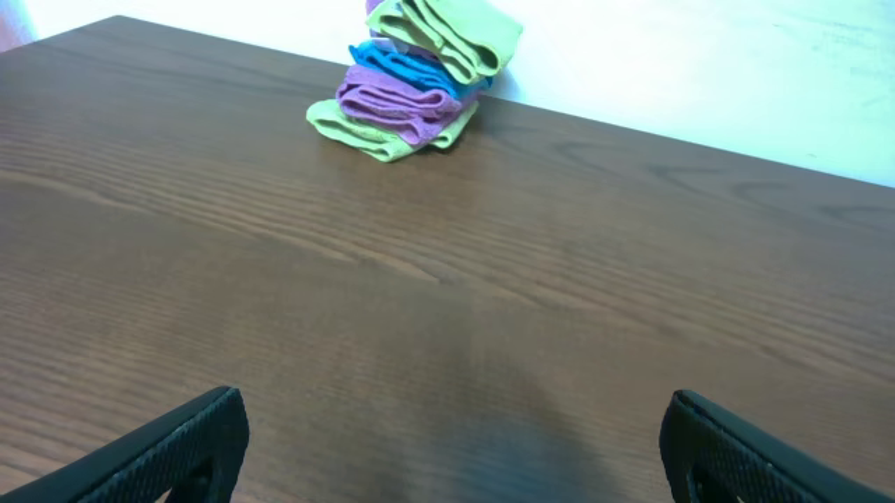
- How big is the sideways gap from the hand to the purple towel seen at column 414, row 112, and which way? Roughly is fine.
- Left by 3 cm.
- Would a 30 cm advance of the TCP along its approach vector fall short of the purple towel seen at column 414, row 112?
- Yep.
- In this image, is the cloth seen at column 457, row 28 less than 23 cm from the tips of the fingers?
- Nope.
